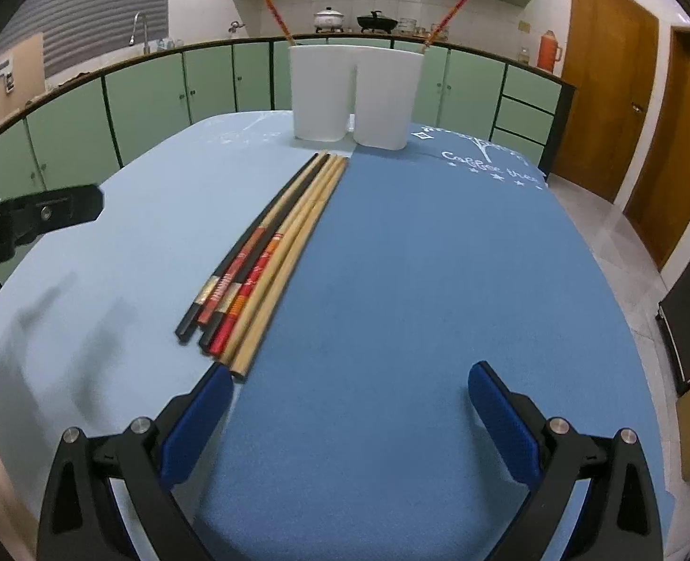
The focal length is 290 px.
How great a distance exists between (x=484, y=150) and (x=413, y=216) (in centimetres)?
25.0

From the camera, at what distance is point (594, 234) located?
123.9cm

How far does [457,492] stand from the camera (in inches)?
3.21

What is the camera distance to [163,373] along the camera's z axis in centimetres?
11.1

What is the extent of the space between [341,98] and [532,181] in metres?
0.256

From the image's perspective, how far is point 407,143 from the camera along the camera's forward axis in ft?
1.104

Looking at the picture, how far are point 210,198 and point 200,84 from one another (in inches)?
66.23

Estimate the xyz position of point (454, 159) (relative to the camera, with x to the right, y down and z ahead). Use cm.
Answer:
(13.2, -14.7, 31.0)

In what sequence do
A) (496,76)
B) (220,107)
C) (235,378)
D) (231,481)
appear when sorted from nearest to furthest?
(231,481), (235,378), (496,76), (220,107)

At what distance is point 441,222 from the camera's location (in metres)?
0.207

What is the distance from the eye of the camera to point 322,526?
0.073 meters

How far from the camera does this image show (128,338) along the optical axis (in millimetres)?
122

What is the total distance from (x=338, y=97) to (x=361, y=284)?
249 mm

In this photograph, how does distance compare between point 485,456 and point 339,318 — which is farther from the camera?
point 339,318

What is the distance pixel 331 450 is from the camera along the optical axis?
0.095m

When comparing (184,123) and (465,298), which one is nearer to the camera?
(465,298)

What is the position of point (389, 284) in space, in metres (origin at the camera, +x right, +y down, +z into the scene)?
(0.024, 0.002, 0.159)

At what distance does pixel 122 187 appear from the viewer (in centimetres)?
25.3

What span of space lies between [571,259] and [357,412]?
215 mm

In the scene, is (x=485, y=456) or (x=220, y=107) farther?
(x=220, y=107)

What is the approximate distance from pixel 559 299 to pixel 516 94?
1.861 m

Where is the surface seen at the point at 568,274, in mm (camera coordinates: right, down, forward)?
(174, -5, 176)

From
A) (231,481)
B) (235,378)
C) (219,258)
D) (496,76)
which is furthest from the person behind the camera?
(496,76)
